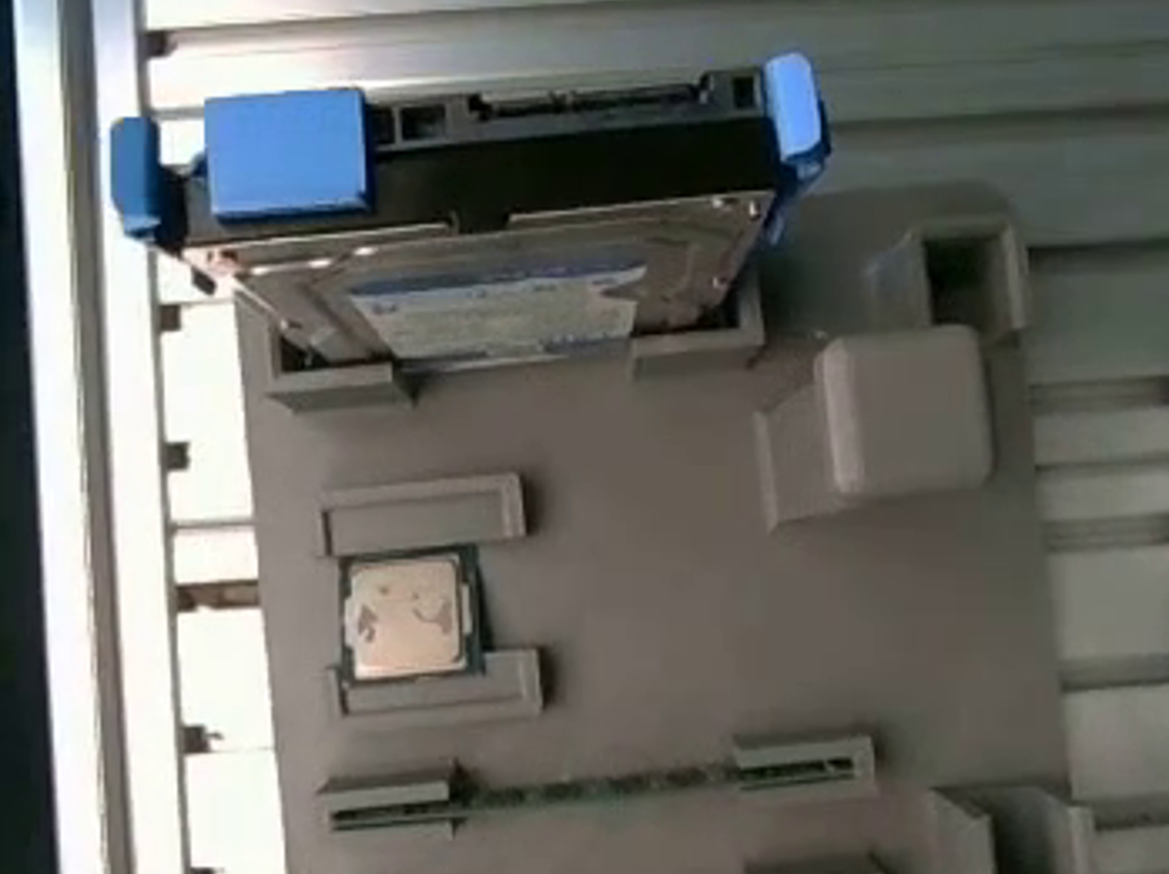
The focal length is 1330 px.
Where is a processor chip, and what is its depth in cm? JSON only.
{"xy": [410, 607], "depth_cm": 35.6}
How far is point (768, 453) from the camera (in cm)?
36.8
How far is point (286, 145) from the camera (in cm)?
21.7
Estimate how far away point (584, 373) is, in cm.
36.8
